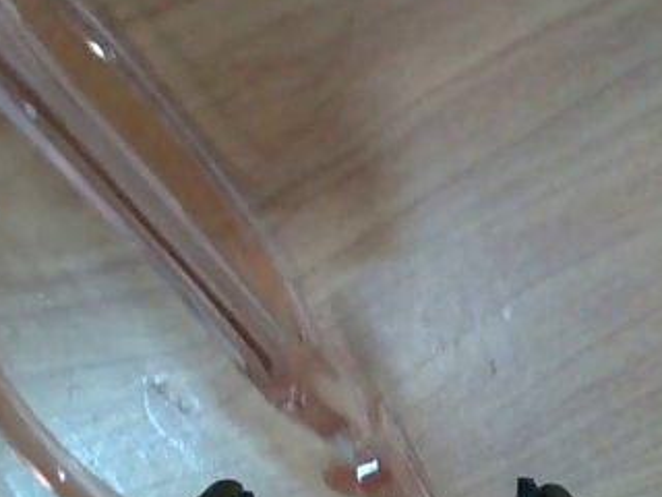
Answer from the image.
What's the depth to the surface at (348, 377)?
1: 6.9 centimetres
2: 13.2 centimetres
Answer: 2
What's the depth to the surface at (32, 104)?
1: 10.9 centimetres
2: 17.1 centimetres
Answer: 1
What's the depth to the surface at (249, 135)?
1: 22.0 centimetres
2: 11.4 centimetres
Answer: 2
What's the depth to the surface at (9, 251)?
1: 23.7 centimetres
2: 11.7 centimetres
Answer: 2
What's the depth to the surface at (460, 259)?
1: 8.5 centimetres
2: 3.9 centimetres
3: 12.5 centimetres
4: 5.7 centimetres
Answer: 3
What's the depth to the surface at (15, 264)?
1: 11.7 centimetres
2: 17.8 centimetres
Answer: 1
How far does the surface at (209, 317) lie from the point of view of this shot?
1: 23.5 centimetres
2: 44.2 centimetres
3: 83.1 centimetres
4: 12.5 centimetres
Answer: 4
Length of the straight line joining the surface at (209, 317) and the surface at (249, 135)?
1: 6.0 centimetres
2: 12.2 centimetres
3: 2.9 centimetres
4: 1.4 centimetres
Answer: 3
